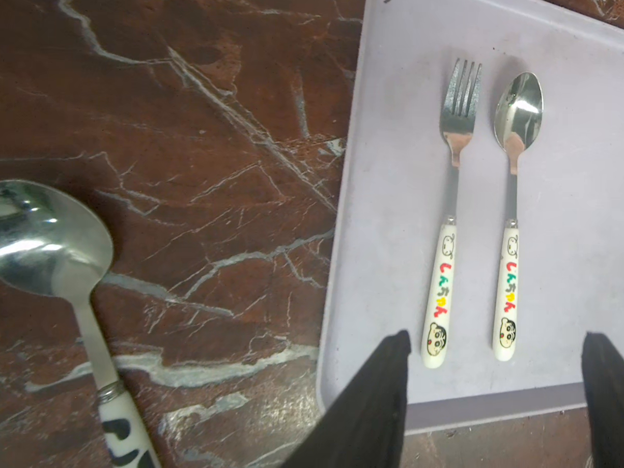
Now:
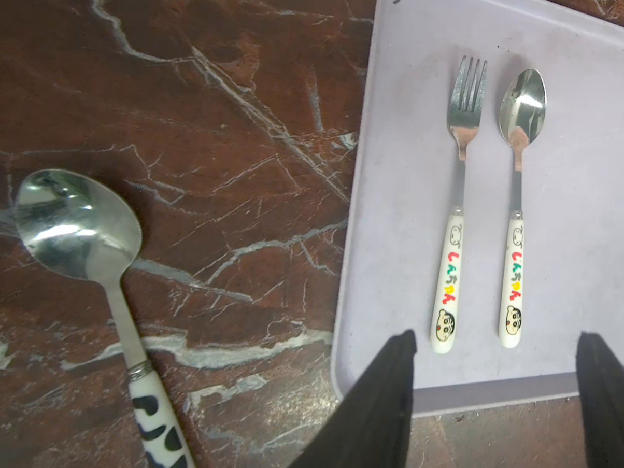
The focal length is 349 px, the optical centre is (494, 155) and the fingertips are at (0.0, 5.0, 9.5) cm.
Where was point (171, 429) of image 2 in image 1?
[145, 453]
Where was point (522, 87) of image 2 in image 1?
[518, 91]
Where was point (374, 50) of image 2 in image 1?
[363, 52]
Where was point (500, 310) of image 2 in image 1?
[494, 322]
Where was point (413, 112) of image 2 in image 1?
[404, 117]
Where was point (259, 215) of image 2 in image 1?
[240, 226]
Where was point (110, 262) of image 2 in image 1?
[78, 277]
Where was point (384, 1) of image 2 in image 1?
[374, 1]
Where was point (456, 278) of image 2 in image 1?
[448, 289]
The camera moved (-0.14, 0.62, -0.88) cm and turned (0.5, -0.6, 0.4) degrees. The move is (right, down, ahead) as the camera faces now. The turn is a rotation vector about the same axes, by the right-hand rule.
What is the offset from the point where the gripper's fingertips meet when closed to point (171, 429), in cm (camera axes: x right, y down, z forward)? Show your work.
Match in image 1: (145, 453)
Lens distortion: small
With the camera's turn undone = (145, 453) rotated by (-0.5, 0.6, -0.4) degrees = (152, 458)
Shift in y = 458 - 429 = 29 px
Pixels from centre = 458 - 155 = 303 px
Depth = (focal length * move down - pixels from centre * move ahead) / shift = (349 * 0.62 - 303 * (-0.88)) / 29 = (216.38 - (-266.64)) / 29 = 483.02 / 29 = 16.7 cm
Right of the camera: about -15.5 cm
Down from the camera: about 12.3 cm
From the fingertips = (right, down, depth) - fingertips = (-15.5, 12.3, 16.7) - (0.0, 5.0, 9.5) = (-15.5, 7.3, 7.2) cm
Would closing now pinch that exact spot? no
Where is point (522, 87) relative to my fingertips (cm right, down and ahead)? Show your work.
Match in image 1: (518, 91)
Lens distortion: small
With the camera's turn undone = (518, 91) rotated by (-0.5, 0.6, -0.4) degrees = (521, 94)
Shift in y = 94 - 87 = 7 px, too small to triangulate
Estimated depth: about 24.2 cm
Right of the camera: about 1.9 cm
Down from the camera: about -4.4 cm
From the fingertips = (right, down, depth) - fingertips = (1.9, -4.4, 24.2) - (0.0, 5.0, 9.5) = (1.9, -9.4, 14.7) cm
Would closing now pinch that exact spot? no
